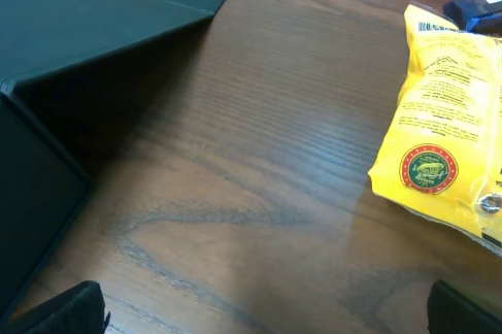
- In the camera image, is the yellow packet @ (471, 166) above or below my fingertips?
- Above
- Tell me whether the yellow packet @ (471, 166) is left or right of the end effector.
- Right
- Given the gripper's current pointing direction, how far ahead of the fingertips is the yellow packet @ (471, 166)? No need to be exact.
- 8 cm
